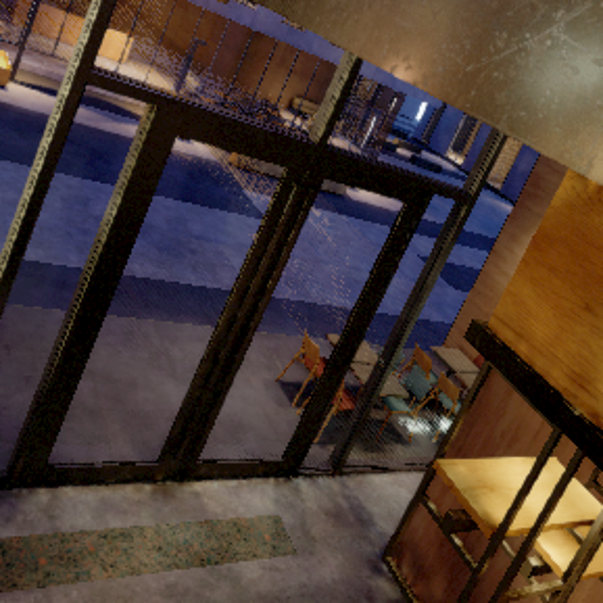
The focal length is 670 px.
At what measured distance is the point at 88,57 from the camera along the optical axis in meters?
4.65

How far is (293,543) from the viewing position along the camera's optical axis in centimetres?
705

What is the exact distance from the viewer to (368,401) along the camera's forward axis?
25.7 feet

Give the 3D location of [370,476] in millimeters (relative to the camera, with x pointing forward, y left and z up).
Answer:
(8451, -886, -2040)

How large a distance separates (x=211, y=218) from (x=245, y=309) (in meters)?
9.39

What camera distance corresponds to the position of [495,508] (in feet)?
10.4

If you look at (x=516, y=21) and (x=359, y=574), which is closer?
(x=516, y=21)

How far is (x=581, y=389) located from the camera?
104 inches

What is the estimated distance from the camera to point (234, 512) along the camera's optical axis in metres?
7.13

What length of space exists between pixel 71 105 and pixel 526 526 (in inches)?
155

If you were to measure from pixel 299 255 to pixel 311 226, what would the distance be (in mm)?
2548

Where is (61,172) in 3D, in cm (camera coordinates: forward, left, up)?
(1424, 482, 275)

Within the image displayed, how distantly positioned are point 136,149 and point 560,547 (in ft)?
12.9

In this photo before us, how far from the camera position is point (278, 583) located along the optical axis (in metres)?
6.57

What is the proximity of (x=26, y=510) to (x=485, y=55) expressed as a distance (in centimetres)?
595

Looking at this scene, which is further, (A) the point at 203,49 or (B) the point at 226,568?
(A) the point at 203,49

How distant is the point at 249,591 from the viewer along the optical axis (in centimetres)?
638

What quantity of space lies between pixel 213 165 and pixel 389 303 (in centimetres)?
723

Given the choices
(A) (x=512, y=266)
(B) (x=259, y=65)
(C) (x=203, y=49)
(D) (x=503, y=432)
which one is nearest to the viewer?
(D) (x=503, y=432)

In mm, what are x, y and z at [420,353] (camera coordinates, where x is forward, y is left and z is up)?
(10153, -1831, -738)

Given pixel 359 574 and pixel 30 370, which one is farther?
pixel 30 370

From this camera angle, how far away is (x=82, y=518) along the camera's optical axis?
21.1 ft

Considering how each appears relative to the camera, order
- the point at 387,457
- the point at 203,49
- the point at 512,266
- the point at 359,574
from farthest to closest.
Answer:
the point at 203,49 > the point at 512,266 > the point at 387,457 > the point at 359,574
